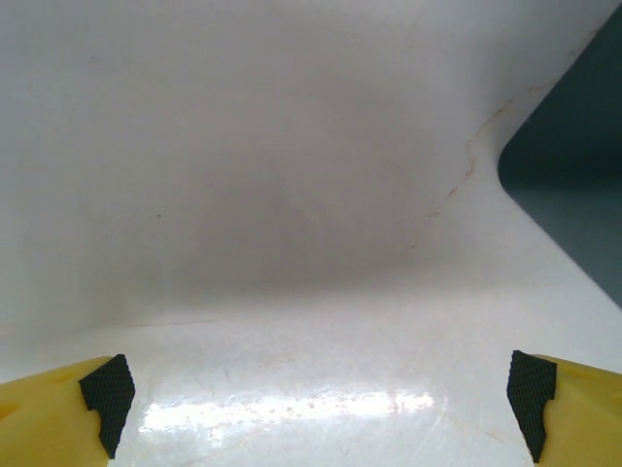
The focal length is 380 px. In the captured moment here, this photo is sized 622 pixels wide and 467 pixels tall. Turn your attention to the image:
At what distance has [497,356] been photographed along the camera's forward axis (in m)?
0.136

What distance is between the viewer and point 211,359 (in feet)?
0.385

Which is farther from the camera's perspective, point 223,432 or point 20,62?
point 223,432

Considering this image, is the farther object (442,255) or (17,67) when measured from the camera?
(442,255)

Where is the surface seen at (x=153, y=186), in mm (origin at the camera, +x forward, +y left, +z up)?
(107, 45, 13)

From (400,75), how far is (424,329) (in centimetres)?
8.2

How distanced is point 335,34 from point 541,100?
0.072m

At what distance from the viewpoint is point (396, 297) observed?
0.413 ft

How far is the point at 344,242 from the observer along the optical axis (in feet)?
0.394

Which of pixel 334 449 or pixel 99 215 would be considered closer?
pixel 99 215

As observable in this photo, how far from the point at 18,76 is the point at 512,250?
0.513 ft

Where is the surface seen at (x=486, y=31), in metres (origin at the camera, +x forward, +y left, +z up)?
(0.119, -0.055, 0.063)

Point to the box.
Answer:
(573, 204)

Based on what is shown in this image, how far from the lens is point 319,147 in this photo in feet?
0.376

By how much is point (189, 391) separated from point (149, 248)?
46mm

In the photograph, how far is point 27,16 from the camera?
0.317 feet

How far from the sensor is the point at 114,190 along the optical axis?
0.347 feet

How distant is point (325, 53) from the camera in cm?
11.1
